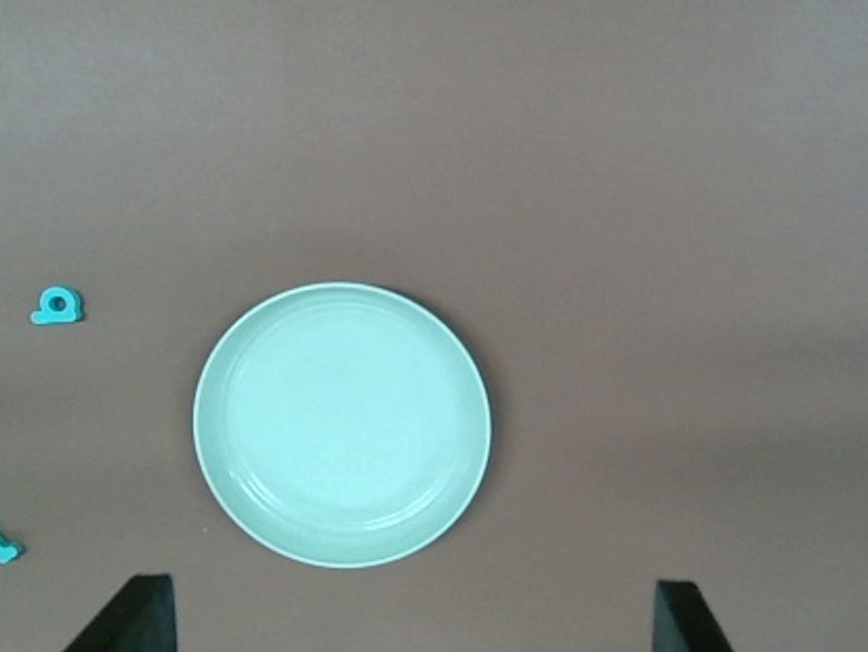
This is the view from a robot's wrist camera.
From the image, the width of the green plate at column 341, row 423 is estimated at 7.8 inches.
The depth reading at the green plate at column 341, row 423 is 22.2 inches.
